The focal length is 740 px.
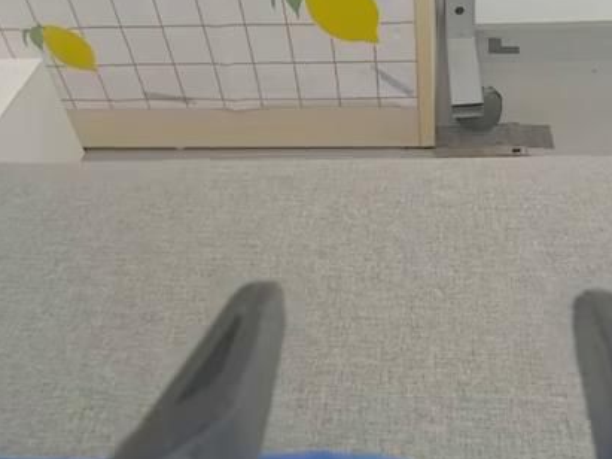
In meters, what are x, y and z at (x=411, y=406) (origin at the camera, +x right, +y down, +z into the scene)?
(0.040, 0.065, 0.268)

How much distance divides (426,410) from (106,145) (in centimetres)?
84.3

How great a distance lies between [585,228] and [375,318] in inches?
4.36

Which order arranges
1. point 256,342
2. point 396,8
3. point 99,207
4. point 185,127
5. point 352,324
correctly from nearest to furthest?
1. point 256,342
2. point 352,324
3. point 99,207
4. point 396,8
5. point 185,127

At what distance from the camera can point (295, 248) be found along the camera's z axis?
1.125 ft

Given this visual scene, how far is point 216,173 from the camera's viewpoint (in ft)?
1.325

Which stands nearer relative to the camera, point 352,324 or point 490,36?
point 352,324

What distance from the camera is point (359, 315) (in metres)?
0.305

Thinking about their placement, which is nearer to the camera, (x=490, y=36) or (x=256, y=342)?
(x=256, y=342)

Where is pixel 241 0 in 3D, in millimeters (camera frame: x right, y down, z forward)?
(-67, -257, 845)

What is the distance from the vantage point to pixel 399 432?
0.261m

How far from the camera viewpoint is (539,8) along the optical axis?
97.8 centimetres

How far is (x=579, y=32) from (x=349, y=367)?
91.3cm

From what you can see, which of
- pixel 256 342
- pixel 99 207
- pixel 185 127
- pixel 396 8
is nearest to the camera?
pixel 256 342

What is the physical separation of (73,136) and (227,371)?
0.984 metres

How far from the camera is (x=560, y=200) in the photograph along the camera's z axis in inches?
13.72

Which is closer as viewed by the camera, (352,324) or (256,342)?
(256,342)

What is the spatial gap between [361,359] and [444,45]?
77.2cm

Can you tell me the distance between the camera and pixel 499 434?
254 millimetres

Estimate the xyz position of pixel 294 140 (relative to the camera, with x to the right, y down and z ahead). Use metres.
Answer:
(-0.011, -0.116, 0.974)

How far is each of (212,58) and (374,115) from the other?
0.681 ft

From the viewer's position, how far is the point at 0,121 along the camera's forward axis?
0.868 m

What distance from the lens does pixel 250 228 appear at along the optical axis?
358 mm
